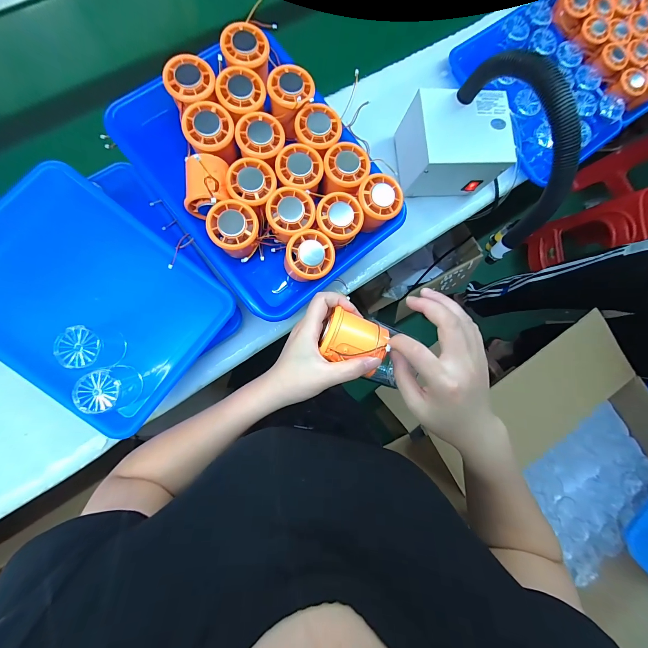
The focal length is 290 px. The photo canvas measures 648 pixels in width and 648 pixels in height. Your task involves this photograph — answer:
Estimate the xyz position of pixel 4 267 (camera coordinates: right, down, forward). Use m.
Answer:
(-0.442, -0.079, 0.395)

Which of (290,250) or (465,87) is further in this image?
(465,87)

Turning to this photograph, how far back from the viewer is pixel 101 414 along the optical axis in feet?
1.22

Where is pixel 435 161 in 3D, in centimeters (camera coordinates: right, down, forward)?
(17.6, -25.6, 45.1)

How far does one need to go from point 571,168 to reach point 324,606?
0.52m

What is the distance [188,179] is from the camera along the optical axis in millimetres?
339

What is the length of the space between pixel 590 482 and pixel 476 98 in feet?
3.06

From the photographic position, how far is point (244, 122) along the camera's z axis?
337 mm

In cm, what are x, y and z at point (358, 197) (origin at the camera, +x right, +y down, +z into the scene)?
(4.2, -15.3, 34.6)

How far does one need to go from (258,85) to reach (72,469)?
0.61 meters

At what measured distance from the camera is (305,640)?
14.4 centimetres

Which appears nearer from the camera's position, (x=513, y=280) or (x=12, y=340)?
(x=12, y=340)

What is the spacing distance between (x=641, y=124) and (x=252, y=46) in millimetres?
1933

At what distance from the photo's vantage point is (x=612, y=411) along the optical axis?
734mm

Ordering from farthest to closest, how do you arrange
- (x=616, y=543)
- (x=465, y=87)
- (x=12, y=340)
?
(x=616, y=543) > (x=465, y=87) > (x=12, y=340)

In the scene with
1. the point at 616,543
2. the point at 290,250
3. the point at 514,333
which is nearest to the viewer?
the point at 290,250

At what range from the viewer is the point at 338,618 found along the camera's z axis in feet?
0.50

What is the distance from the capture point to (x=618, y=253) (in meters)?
0.71

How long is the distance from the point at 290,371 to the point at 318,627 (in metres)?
0.16

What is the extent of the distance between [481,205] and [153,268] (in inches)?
24.30

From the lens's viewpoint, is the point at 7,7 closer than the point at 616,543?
Yes

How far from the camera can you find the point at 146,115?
0.37 m

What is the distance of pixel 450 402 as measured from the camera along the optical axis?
222 millimetres
